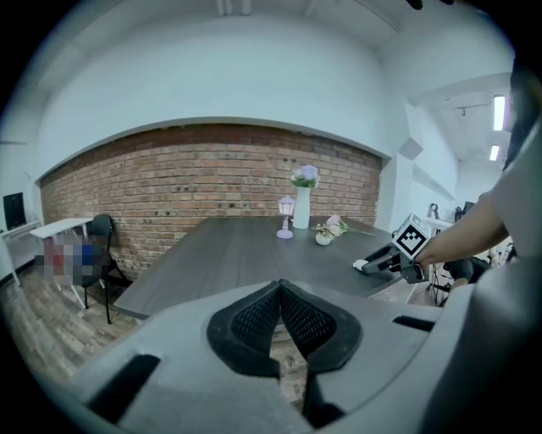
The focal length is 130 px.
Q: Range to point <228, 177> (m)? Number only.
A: 0.856
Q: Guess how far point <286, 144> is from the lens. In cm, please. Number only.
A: 88.7
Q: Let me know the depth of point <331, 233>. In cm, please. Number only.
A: 48.9
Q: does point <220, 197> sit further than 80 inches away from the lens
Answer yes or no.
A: no
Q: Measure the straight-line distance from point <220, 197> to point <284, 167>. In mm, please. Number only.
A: 519
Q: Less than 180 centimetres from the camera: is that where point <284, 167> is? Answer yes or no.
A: yes
